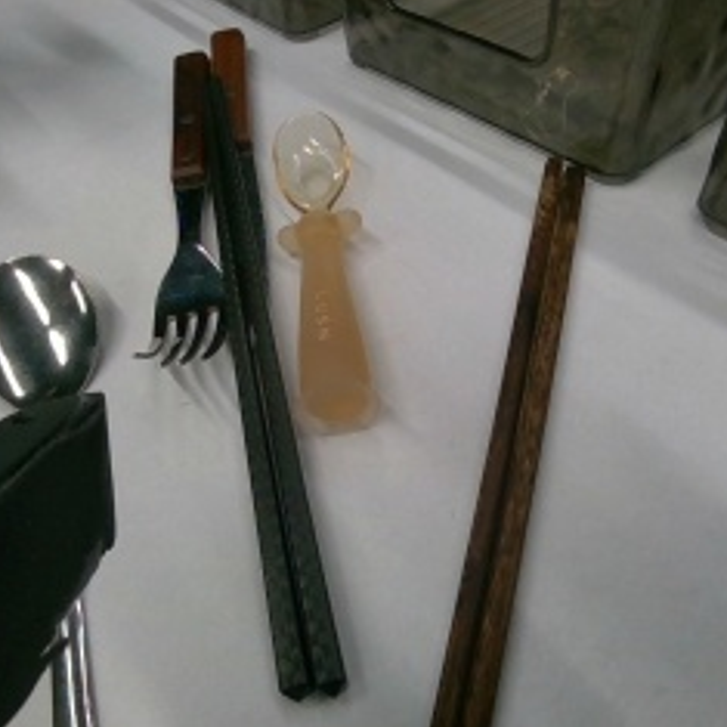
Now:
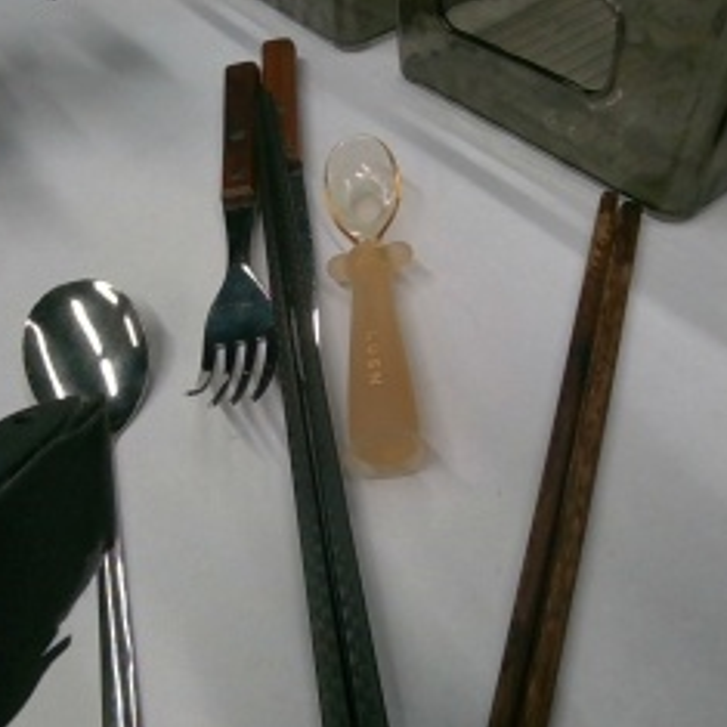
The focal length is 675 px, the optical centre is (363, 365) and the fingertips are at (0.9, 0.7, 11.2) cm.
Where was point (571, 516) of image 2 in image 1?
[522, 457]
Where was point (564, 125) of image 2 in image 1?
[510, 99]
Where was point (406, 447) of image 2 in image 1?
[358, 402]
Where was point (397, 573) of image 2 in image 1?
[352, 527]
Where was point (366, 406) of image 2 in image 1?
[317, 364]
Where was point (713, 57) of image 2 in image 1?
[641, 17]
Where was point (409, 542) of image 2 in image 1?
[363, 496]
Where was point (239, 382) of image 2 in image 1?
[190, 347]
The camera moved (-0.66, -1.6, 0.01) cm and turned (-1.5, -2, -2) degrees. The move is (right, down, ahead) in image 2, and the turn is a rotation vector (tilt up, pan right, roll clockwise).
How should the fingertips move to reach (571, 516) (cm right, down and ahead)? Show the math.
In image 1: (522, 457)
Lens distortion: small
Corrected for the turn = (522, 457) rotated by (1.5, 2, 2) degrees = (543, 446)
Parallax in y = 446 - 516 = -70 px
Pixels from centre = 446 - 365 = 81 px
Depth = (focal length * move down - pixels from centre * move ahead) / parallax = (675 * (-1.6) - 81 * 0.01) / (-70) = (-1080 - 0.81) / (-70) = -1080.81 / (-70) = 15.4 cm
Right of the camera = (x - centre x) * depth / focal length = (571 - 363) * 15.4 / 675 = 4.7 cm
Down from the camera = (y - centre y) * depth / focal length = (516 - 365) * 15.4 / 675 = 3.4 cm
Offset = (right, down, depth) - fingertips = (4.7, 3.4, 15.4) - (0.9, 0.7, 11.2) = (3.8, 2.7, 4.2) cm
Between the fingers? no
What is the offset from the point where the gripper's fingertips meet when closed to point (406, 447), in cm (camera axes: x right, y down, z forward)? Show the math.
In image 1: (358, 402)
Lens distortion: small
Corrected for the turn = (358, 402) rotated by (1.5, 2, 2) degrees = (381, 385)
Parallax in y = 385 - 447 = -62 px
Pixels from centre = 385 - 365 = 20 px
Depth = (focal length * move down - pixels from centre * move ahead) / parallax = (675 * (-1.6) - 20 * 0.01) / (-62) = (-1080 - 0.2) / (-62) = -1080.2 / (-62) = 17.4 cm
Right of the camera = (x - centre x) * depth / focal length = (406 - 363) * 17.4 / 675 = 1.1 cm
Down from the camera = (y - centre y) * depth / focal length = (447 - 365) * 17.4 / 675 = 2.1 cm
Offset = (right, down, depth) - fingertips = (1.1, 2.1, 17.4) - (0.9, 0.7, 11.2) = (0.2, 1.4, 6.2) cm
Between the fingers? no
